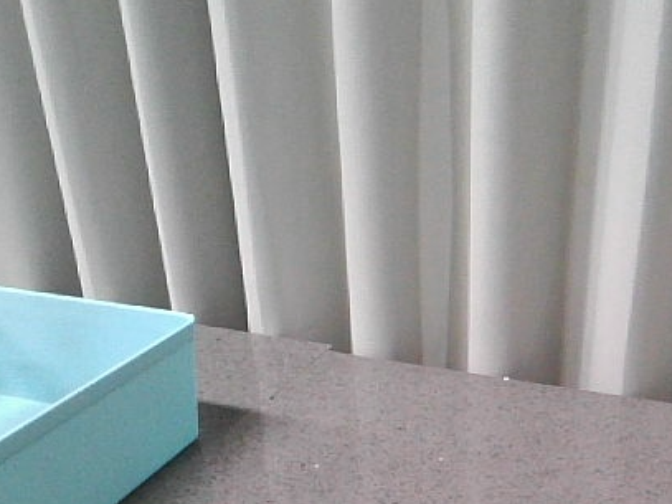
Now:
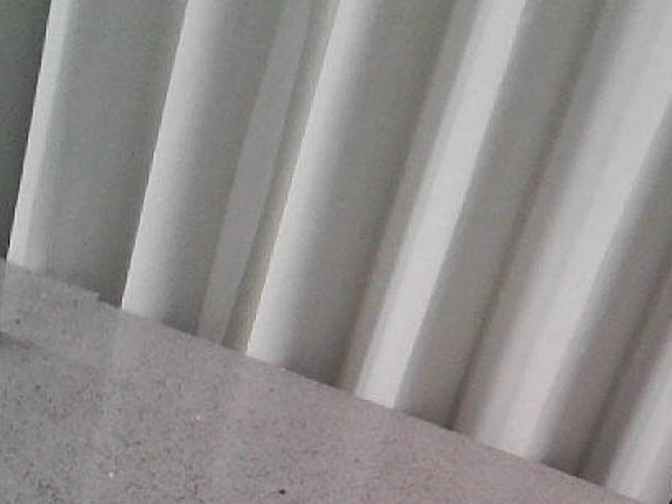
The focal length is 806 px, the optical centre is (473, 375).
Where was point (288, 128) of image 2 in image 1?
[454, 147]
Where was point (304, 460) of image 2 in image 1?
[547, 482]
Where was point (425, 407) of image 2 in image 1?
[653, 384]
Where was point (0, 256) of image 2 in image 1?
[244, 330]
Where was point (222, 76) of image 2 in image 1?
[382, 118]
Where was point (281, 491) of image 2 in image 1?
out of view
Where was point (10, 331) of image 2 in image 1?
[268, 410]
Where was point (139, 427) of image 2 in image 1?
[393, 484]
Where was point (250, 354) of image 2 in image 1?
[472, 370]
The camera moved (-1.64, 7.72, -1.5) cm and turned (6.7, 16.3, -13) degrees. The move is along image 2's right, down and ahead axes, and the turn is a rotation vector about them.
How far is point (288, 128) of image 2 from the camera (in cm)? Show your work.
In image 1: (454, 147)
Lens distortion: small
With the camera's turn undone = (454, 147) rotated by (-6.7, -16.3, 13) degrees = (265, 214)
Disparity in y = 214 - 128 = 86 px
Pixels from centre = 214 - 375 = -161 px
Depth = (focal length * move down - pixels from centre * move ahead) / disparity = (806 * 7.72 - (-161) * (-1.5)) / 86 = (6222.32 - 241.5) / 86 = 5980.82 / 86 = 69.5 cm
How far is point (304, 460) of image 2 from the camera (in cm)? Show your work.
In image 1: (547, 482)
Lens distortion: small
With the camera's turn undone = (547, 482) rotated by (-6.7, -16.3, 13) degrees = (278, 571)
Disparity in y = 571 - 460 = 111 px
Pixels from centre = 571 - 375 = 196 px
Depth = (focal length * move down - pixels from centre * move ahead) / disparity = (806 * 7.72 - 196 * (-1.5)) / 111 = (6222.32 - (-294)) / 111 = 6516.32 / 111 = 58.7 cm
